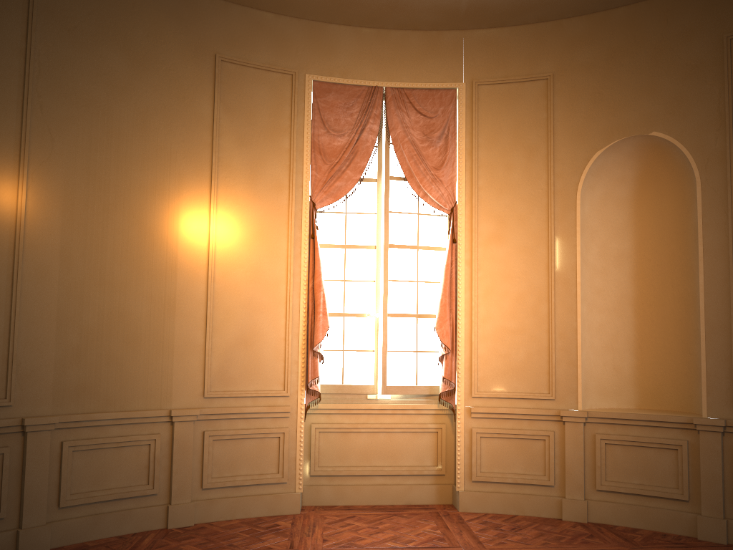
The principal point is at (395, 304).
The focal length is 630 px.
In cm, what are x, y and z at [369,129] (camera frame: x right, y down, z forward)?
(-23, -155, 564)

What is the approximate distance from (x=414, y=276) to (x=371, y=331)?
0.63m

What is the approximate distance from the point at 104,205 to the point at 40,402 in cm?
146

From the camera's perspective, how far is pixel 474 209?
5.58m

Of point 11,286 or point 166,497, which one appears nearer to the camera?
point 11,286

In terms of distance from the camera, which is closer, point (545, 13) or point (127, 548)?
point (127, 548)

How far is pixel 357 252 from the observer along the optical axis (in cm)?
578

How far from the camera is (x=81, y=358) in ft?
14.7

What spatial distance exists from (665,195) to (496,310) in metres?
1.74

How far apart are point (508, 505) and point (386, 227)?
262 cm

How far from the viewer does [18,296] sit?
4172 millimetres

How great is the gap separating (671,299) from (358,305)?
8.84 feet

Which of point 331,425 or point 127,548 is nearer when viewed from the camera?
point 127,548

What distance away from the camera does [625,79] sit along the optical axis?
527 centimetres

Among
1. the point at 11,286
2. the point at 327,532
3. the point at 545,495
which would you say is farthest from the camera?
the point at 545,495

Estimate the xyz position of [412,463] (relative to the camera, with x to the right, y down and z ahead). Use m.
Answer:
(0.15, 1.43, 5.68)

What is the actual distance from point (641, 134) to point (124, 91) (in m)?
4.08

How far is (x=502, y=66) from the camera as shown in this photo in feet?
18.6

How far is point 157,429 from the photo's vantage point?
483 centimetres

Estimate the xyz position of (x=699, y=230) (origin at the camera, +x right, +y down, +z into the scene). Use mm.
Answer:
(2330, -562, 4868)

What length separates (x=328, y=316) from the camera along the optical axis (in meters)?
5.70

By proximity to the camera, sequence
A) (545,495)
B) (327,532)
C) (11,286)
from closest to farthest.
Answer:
(11,286), (327,532), (545,495)

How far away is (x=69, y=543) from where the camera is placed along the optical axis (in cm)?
435
